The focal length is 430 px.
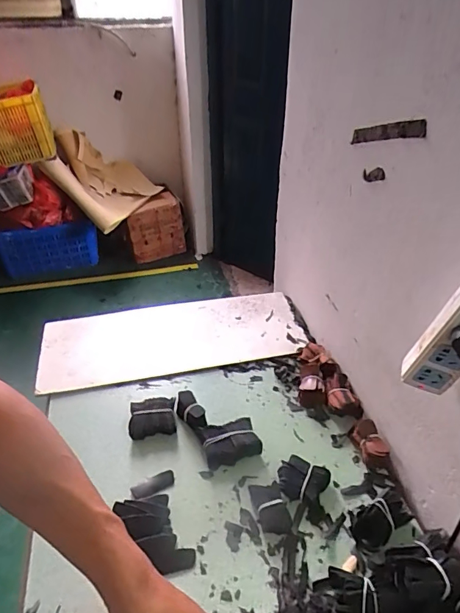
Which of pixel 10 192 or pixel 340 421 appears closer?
pixel 340 421

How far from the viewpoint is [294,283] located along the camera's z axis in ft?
3.33

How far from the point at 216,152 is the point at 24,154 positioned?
42.50 inches

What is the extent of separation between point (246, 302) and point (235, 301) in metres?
0.03

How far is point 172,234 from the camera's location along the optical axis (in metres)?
2.75

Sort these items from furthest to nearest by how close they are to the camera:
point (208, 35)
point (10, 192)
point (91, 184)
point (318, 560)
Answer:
point (91, 184) → point (10, 192) → point (208, 35) → point (318, 560)

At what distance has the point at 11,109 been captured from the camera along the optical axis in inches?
91.61

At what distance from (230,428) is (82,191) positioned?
2.27 metres

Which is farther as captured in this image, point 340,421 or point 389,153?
point 340,421

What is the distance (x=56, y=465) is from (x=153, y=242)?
95.97 inches

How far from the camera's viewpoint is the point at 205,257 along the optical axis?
2763 mm

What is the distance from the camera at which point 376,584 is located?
51.3 cm

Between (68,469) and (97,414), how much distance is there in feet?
1.37

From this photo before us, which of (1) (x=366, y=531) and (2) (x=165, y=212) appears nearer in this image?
(1) (x=366, y=531)

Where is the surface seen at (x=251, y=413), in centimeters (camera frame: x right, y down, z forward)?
(3.8, 19.1, 76.7)

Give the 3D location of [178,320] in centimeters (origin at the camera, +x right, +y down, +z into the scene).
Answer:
(-12.0, 3.3, 100.3)

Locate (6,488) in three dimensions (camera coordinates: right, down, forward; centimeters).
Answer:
(-18.7, 15.2, 35.9)

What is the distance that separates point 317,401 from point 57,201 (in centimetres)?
223.5

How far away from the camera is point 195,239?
290.0 centimetres

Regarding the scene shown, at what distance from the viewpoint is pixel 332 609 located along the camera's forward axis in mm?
525

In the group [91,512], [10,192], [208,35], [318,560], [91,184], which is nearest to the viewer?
[91,512]

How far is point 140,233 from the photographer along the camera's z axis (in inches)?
106.18

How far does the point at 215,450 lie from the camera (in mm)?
689
